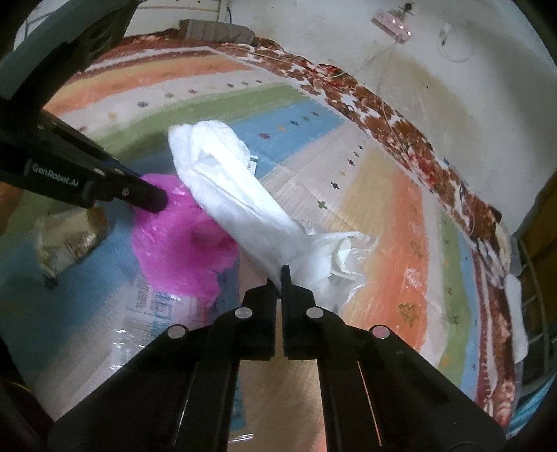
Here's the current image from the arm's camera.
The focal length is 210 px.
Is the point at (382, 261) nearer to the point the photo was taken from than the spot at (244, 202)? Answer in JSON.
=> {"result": false}
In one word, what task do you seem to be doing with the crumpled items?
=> Tidying
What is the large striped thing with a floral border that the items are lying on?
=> A patterned bedspread
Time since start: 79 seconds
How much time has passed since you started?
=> 79 seconds have passed since the start.
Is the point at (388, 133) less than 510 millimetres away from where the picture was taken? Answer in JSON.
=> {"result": false}
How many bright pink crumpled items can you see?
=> There is one bright pink crumpled item.
